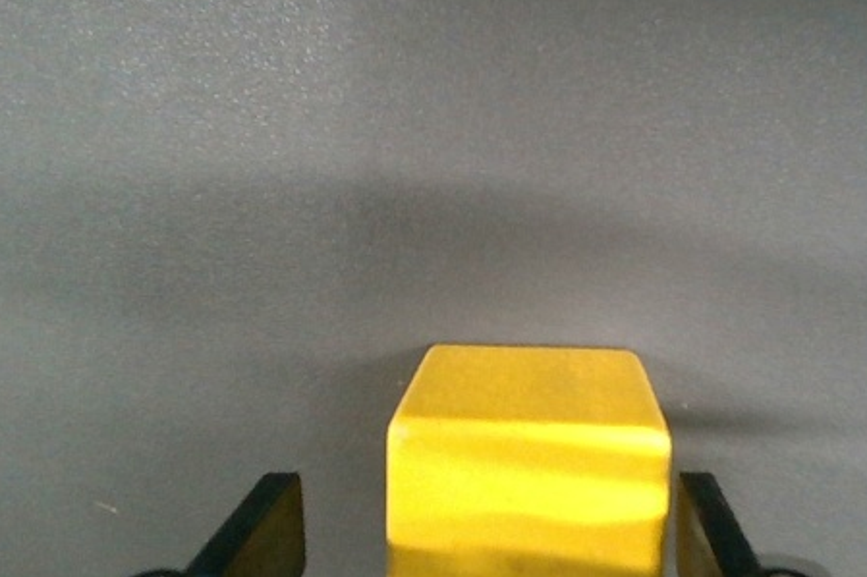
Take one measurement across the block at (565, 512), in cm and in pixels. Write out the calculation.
Real size ≈ 4.9 cm
Edge pixels: (387, 508), (668, 515)
Size in pixels = √((668 - 387)² + (515 - 508)²) = 281 px
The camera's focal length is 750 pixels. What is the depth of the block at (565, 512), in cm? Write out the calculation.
Distance = focal length · real size / size in pixels = 750 · 4.9 / 281 = 13.1 cm
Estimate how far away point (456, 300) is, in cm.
17.3
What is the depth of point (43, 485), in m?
0.18
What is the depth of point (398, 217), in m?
0.17
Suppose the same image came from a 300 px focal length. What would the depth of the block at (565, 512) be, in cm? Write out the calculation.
Distance = focal length · real size / size in pixels = 300 · 4.9 / 281 = 5.2 cm
